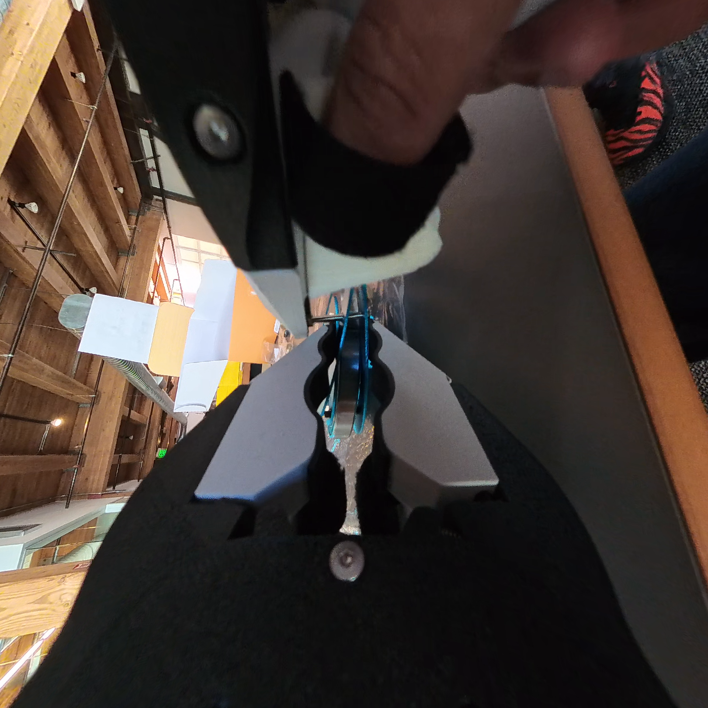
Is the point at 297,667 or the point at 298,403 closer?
the point at 297,667

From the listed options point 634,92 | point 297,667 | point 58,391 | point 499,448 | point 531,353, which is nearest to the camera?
point 297,667

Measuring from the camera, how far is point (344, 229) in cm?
6.2

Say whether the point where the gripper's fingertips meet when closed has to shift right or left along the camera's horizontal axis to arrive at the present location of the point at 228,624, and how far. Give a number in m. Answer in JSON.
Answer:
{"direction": "left", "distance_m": 0.018}

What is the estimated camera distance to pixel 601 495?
77 mm

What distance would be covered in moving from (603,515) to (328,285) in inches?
3.87

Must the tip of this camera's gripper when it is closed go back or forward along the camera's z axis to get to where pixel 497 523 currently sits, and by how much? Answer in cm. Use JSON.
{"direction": "back", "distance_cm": 9.4}

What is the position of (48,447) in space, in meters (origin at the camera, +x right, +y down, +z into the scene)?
(-5.087, 1.561, 4.940)

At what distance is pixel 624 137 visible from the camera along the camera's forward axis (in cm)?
67.5

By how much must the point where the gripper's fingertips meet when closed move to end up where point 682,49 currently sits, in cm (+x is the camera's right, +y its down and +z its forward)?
(72.3, -65.6, 50.1)

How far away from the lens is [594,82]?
610 millimetres

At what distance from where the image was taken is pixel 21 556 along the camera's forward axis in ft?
9.39

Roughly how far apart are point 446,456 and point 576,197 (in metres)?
0.09

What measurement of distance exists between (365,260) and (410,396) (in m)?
0.04

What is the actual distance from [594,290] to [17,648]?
6807 mm

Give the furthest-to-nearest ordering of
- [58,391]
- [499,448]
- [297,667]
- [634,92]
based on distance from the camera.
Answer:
[58,391], [634,92], [499,448], [297,667]

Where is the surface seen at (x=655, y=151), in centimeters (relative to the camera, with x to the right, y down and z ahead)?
(69.2, -46.5, 68.1)

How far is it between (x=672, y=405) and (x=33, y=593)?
303.4 cm

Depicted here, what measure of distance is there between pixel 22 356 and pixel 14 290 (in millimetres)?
942

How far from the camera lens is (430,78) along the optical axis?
4.3 cm

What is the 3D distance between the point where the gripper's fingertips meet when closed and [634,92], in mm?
926

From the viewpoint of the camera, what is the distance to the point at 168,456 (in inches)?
2.81

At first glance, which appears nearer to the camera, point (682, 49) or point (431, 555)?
point (431, 555)

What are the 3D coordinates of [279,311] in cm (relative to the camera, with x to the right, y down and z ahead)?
(-2.5, -1.4, 10.0)

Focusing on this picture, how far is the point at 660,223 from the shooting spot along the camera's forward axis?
20.4 cm

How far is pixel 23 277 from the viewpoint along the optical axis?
3927 millimetres

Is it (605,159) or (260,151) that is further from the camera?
(605,159)
